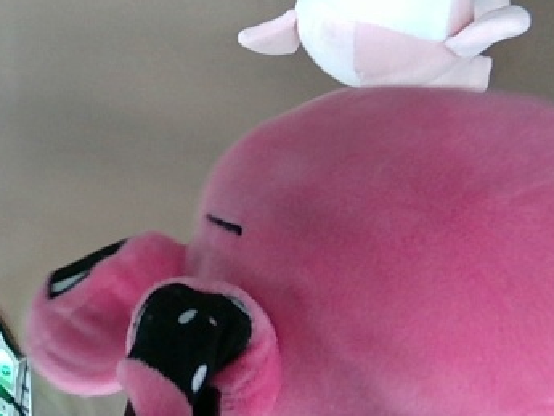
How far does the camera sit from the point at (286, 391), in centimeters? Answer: about 17.1 centimeters
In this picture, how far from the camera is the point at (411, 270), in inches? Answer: about 6.9 inches
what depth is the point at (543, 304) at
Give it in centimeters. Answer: about 17.4 centimeters
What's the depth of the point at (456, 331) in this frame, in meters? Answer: about 0.171 meters
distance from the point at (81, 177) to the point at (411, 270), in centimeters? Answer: about 62.5 centimeters
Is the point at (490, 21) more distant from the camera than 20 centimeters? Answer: yes
